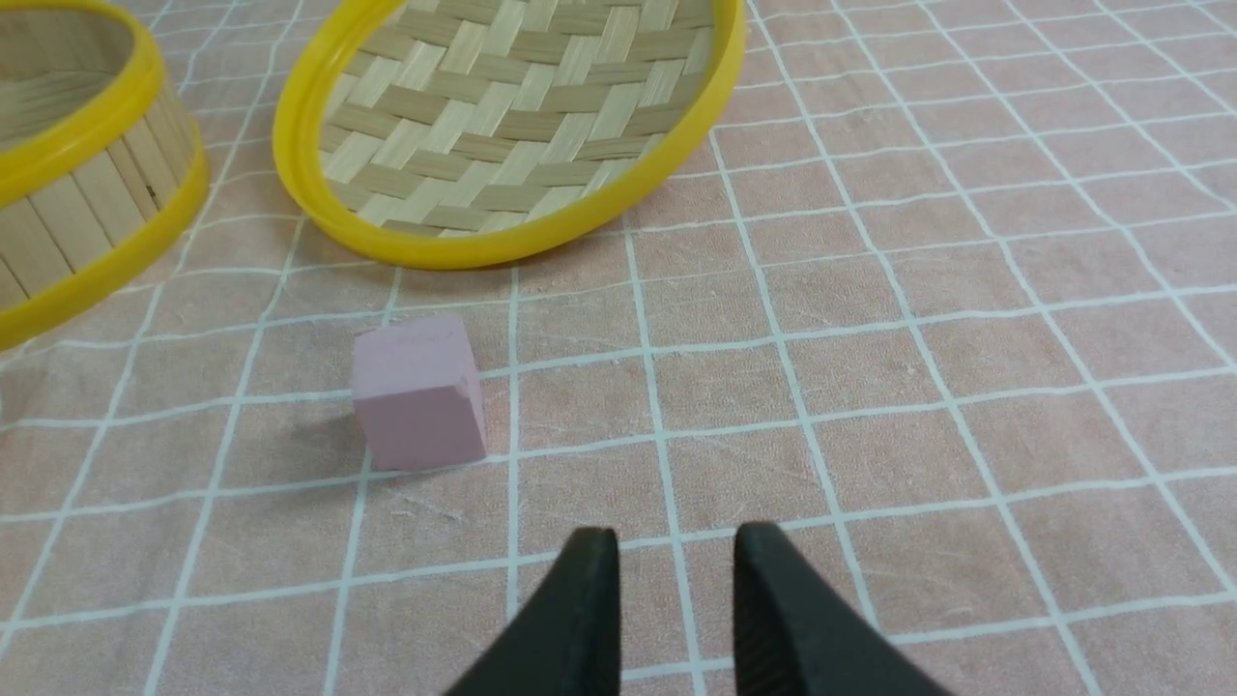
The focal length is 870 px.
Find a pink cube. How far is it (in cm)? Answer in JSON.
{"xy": [414, 365], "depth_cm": 27.0}
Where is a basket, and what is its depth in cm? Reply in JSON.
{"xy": [487, 119], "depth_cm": 42.3}
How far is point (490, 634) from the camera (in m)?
0.24
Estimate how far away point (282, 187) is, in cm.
42.0
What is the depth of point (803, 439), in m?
0.28
